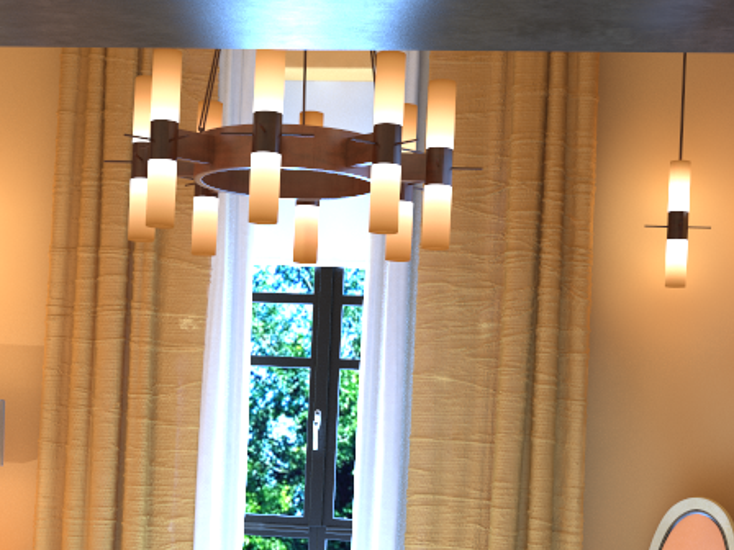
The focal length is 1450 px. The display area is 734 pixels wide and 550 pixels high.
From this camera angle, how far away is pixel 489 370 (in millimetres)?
6343

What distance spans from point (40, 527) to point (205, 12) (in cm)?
418

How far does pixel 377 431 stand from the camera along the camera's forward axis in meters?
6.40

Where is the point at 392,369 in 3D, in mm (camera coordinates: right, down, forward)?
(110, 413, 6357)

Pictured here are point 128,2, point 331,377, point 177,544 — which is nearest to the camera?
point 128,2

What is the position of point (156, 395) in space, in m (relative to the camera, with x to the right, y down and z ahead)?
(-0.94, 0.54, 6.45)

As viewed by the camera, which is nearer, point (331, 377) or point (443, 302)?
point (443, 302)

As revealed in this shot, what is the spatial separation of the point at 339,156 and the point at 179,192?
219cm

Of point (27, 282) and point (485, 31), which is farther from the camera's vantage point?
point (27, 282)

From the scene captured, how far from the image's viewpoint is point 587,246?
248 inches

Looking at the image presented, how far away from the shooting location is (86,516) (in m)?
6.37

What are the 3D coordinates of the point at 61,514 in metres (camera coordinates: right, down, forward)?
(-1.38, 1.08, 6.43)

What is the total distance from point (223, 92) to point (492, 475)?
6.84ft

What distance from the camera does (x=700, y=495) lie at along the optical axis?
20.8ft

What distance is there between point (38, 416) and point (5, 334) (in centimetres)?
41

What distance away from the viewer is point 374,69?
4.74m

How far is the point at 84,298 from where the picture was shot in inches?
254

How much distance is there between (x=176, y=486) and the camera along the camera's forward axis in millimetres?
6398

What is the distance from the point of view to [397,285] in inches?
252

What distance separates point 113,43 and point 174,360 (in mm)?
3638

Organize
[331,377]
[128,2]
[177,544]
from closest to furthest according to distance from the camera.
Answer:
[128,2] < [177,544] < [331,377]

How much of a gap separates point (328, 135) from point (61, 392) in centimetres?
257
